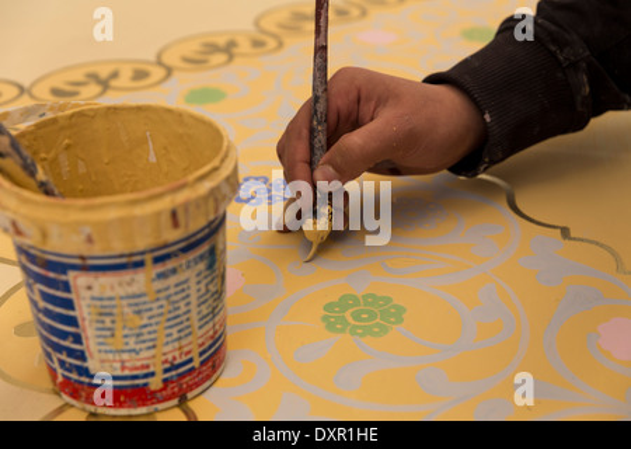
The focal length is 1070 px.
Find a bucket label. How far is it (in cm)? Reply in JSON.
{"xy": [132, 317], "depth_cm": 59.1}
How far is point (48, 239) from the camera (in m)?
0.563
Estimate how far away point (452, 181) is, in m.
0.841
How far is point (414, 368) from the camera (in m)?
0.655
